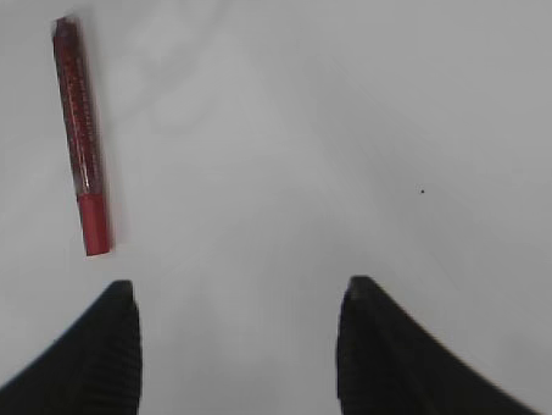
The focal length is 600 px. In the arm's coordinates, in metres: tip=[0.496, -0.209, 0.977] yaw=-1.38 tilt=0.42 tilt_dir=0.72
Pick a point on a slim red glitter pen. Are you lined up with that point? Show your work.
Slim red glitter pen: at (66, 33)
Where the gripper would land: (311, 194)
Offset right in the image ≈ -0.130 m
Offset up in the image ≈ 0.086 m
Image right, in the arm's axes = (cos(yaw), sin(yaw)) = (cos(-1.38), sin(-1.38)) = (0.190, -0.982)
Image up, in the arm's axes = (-sin(yaw), cos(yaw)) = (0.982, 0.190)
Move = offset right * image right + offset up * image up = -0.130 * (0.190, -0.982) + 0.086 * (0.982, 0.190) = (0.060, 0.144) m
Goal = tip + move = (0.496, -0.209) + (0.060, 0.144) = (0.556, -0.065) m
Length of the move = sqrt(0.060^2 + 0.144^2) = 0.156 m
Lined up (within 0.02 m)? 0.156 >= 0.02, so no
